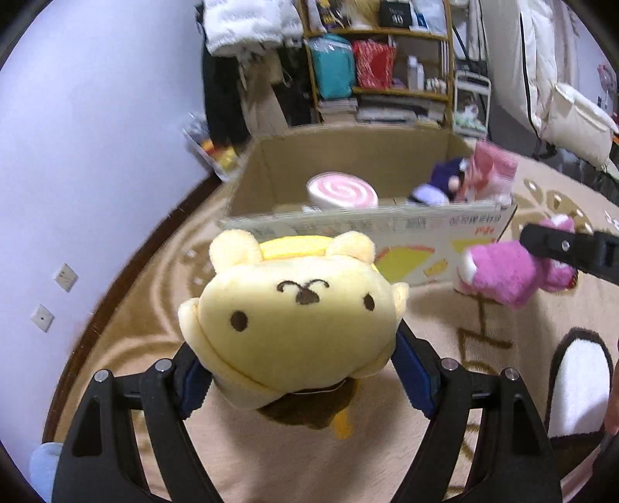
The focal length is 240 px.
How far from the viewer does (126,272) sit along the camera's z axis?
850mm

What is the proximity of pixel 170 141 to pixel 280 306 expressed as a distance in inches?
47.86

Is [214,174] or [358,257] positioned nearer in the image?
[358,257]

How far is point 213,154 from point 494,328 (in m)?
1.220

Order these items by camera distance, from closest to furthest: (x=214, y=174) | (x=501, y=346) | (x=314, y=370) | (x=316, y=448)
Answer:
(x=314, y=370), (x=316, y=448), (x=501, y=346), (x=214, y=174)

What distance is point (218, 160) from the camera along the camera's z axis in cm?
107.9

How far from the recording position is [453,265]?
204 mm

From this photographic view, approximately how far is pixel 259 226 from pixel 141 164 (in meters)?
1.036

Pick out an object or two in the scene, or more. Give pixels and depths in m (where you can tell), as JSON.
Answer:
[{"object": "open cardboard box", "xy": [387, 228], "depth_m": 0.166}, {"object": "pink bear", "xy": [503, 271]}, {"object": "lilac wall", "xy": [96, 154]}, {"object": "yellow plush dog", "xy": [293, 317], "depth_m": 0.066}, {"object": "dark plush", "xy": [437, 185], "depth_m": 0.206}]

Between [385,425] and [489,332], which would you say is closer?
[385,425]

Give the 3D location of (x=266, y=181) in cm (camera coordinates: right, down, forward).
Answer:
(-5.0, -8.9, 28.7)

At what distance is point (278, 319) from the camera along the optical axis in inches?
2.60

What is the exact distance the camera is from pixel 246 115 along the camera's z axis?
3.219 ft

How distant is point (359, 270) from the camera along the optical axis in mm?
82

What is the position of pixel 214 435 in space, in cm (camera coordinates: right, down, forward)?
(-7.4, 14.8, 14.1)

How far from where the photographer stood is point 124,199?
2.609ft

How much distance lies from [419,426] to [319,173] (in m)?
0.290

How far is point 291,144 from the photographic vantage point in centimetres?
25.7
